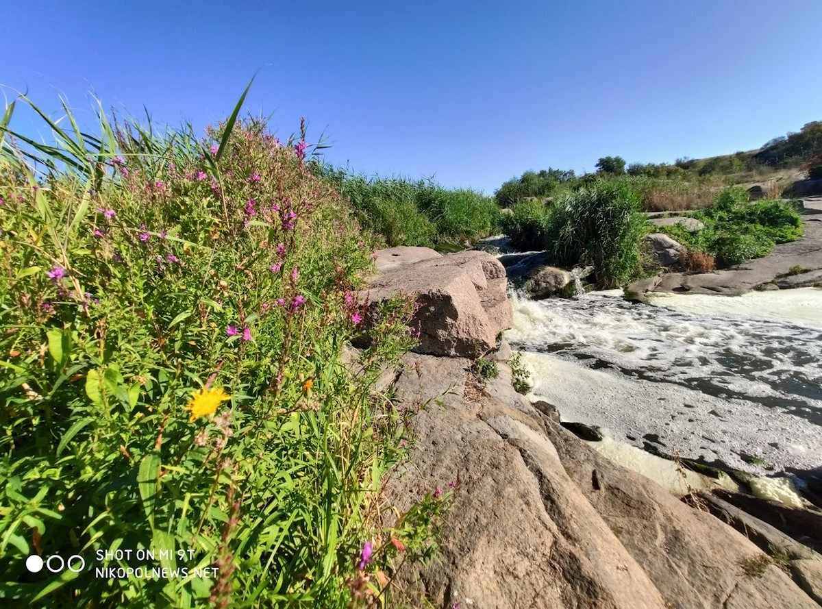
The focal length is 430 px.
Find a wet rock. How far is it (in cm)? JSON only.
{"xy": [446, 299], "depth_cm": 240.1}
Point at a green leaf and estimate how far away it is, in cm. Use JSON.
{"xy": [233, 120], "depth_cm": 107.5}
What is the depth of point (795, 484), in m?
1.927
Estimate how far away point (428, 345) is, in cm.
243.6
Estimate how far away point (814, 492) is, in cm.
188.7
